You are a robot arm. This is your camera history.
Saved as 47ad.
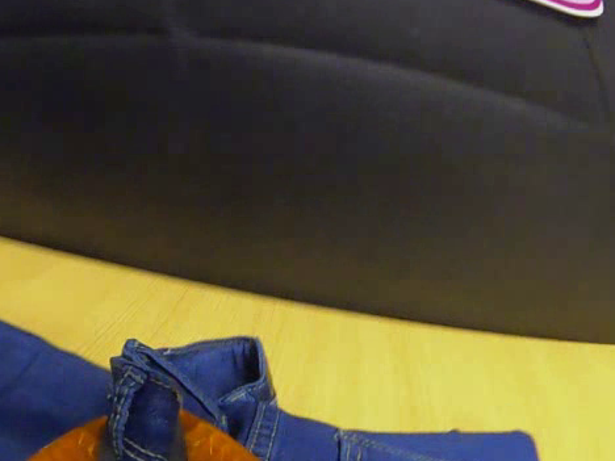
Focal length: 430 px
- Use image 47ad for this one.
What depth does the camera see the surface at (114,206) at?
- 356 mm
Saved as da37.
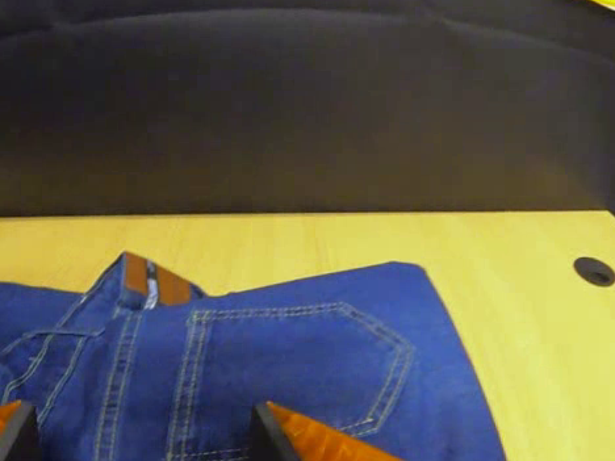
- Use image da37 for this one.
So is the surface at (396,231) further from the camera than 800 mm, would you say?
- no
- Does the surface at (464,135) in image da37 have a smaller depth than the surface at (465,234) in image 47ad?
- no
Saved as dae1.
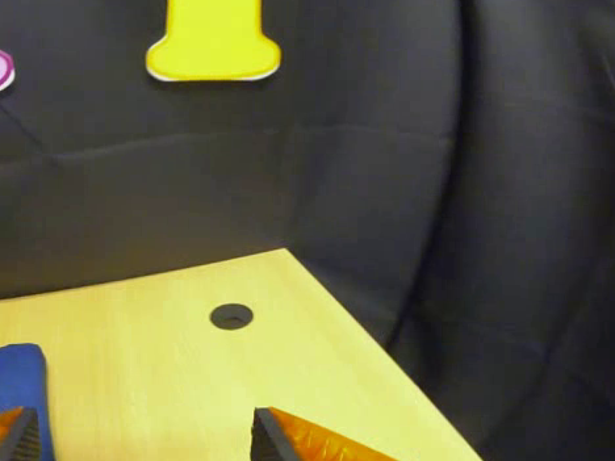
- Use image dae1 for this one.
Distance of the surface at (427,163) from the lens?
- 600 mm
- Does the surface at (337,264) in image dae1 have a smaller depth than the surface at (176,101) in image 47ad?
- no
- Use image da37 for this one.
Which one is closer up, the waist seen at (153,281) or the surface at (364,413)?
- the surface at (364,413)
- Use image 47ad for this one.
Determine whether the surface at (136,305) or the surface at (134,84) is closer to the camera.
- the surface at (134,84)
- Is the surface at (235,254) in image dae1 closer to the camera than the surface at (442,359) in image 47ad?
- no
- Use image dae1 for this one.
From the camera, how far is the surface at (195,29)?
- 411 mm
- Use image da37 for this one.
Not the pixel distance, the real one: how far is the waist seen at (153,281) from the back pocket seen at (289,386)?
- 154 mm
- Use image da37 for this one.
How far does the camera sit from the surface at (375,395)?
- 207 mm
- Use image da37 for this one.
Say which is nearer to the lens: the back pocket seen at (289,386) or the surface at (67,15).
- the back pocket seen at (289,386)
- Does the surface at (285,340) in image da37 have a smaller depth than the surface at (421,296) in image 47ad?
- yes
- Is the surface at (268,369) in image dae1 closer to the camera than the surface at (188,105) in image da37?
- no
